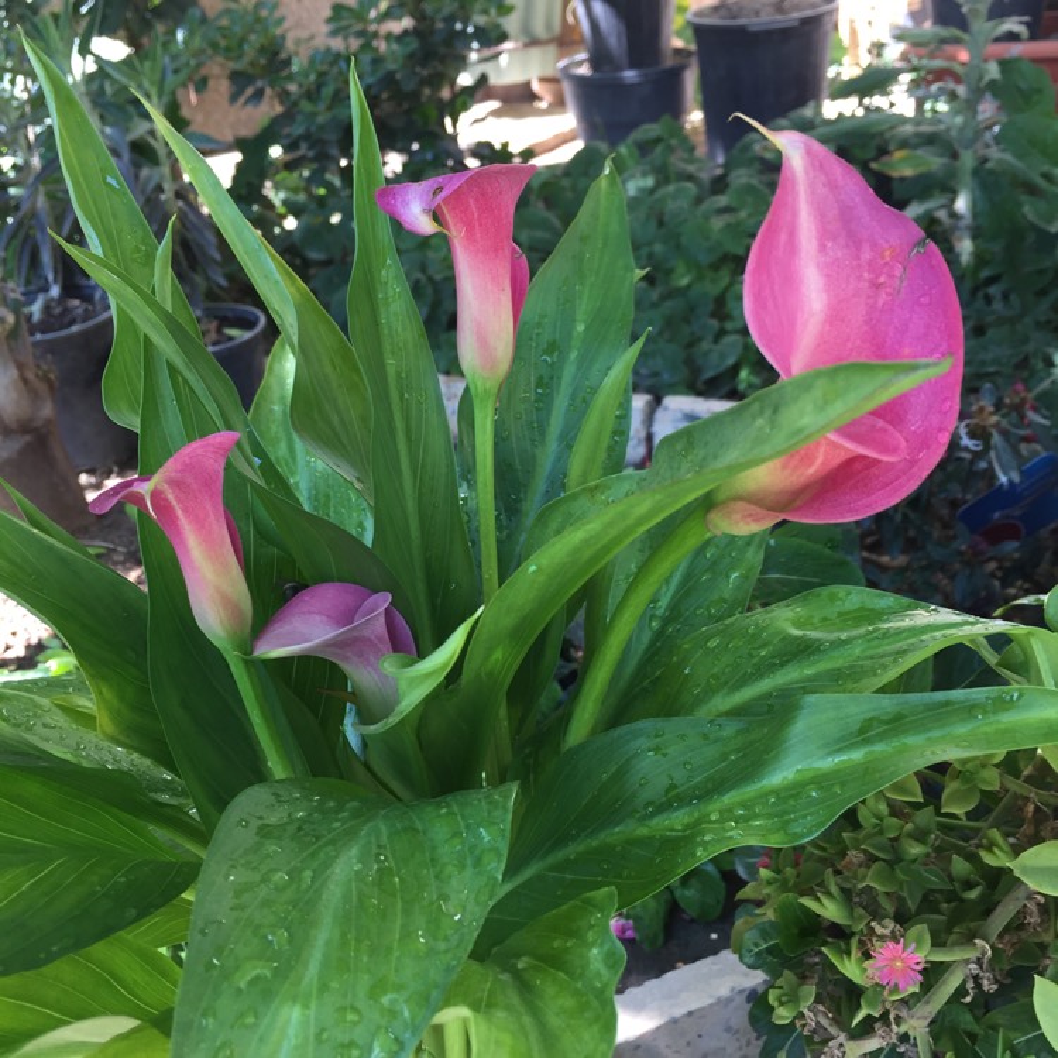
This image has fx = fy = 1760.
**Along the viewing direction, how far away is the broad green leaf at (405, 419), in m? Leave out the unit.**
0.768

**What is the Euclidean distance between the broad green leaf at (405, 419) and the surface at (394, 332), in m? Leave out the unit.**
0.041

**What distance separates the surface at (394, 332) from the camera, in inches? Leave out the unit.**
30.6

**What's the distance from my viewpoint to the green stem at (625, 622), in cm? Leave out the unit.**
72.1

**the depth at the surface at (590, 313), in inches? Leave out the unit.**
33.5

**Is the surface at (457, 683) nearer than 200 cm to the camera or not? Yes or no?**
Yes

